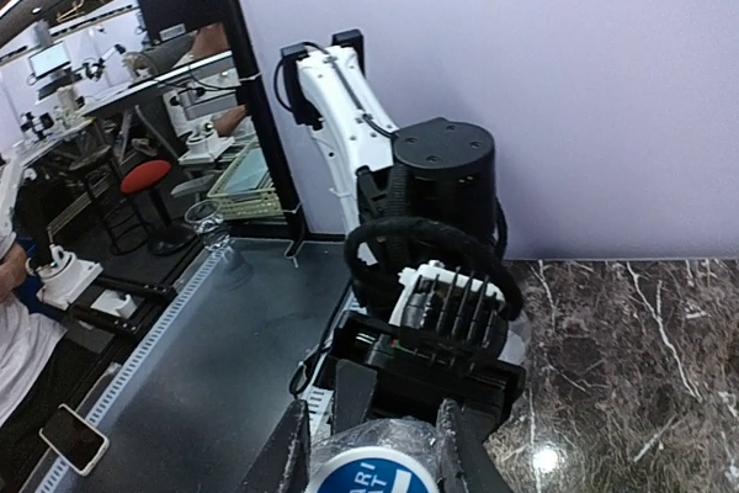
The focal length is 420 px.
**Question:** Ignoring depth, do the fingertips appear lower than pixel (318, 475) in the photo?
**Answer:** no

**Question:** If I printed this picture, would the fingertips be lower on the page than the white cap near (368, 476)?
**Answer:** no

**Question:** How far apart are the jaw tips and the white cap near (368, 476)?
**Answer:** 0.015 m

